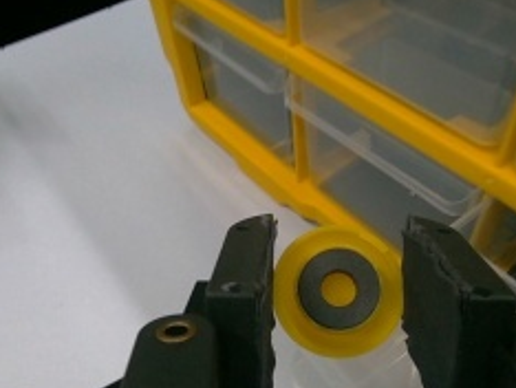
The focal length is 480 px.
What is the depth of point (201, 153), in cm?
37.5
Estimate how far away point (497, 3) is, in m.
0.152
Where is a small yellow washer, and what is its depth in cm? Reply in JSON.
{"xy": [338, 276], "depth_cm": 8.8}
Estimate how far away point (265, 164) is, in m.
0.328
